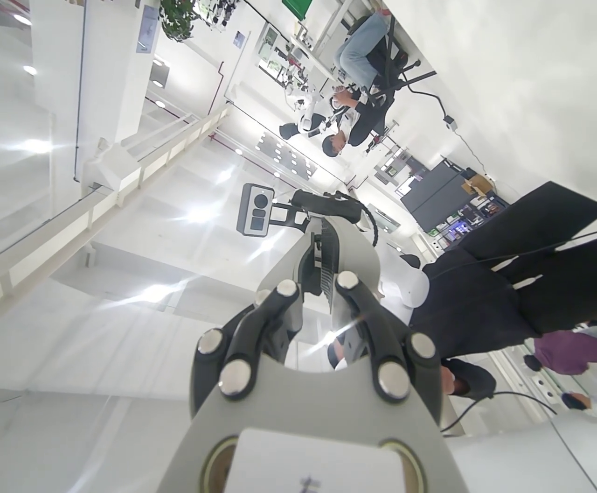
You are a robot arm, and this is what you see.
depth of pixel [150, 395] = 3.8 m
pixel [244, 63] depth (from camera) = 5.9 m
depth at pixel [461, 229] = 4.2 m
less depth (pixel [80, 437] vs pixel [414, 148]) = pixel [80, 437]
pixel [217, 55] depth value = 5.6 m
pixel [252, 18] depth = 5.2 m
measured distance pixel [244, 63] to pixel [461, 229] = 7.1 m
